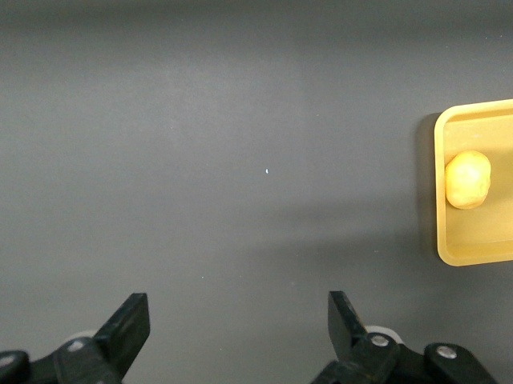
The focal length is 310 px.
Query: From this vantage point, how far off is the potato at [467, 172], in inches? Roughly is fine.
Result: The camera is 19 in from the potato at [467, 172].
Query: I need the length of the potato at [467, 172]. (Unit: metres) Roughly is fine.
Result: About 0.09 m, I think.
